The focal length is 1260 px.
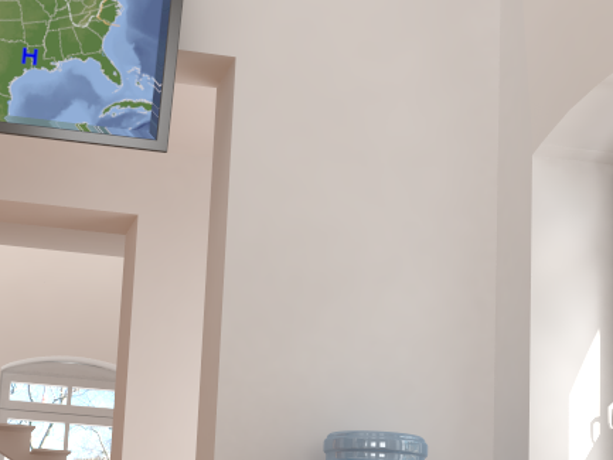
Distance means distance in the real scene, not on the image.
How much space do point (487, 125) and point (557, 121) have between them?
1.73ft

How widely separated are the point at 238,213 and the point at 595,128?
1.37 meters

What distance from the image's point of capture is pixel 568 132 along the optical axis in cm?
490

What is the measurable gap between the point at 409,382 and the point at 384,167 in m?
0.87

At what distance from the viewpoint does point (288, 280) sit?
493 cm

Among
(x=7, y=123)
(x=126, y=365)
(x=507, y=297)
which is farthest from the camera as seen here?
(x=126, y=365)

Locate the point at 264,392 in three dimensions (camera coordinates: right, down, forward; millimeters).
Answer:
(-161, 623, 4793)

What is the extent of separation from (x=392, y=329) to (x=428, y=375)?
23 centimetres

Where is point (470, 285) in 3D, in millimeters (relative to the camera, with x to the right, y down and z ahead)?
(653, 226, 5149)

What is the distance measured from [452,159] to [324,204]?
586mm

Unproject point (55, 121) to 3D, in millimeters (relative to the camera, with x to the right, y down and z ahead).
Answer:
(-949, -416, 4740)

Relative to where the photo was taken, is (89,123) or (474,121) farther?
(474,121)

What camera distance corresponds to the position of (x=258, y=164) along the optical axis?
5013 millimetres

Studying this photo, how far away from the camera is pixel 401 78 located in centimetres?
528

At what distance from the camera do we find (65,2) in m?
4.74

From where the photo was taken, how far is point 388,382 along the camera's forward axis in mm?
4946

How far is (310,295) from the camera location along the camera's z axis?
4.94m

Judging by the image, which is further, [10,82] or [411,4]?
[411,4]

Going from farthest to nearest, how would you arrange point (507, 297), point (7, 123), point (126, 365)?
point (126, 365)
point (507, 297)
point (7, 123)

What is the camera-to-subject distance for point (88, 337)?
11.1 m

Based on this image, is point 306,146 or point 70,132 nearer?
point 70,132

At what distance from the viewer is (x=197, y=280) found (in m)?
7.37

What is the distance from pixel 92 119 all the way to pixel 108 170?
263 cm
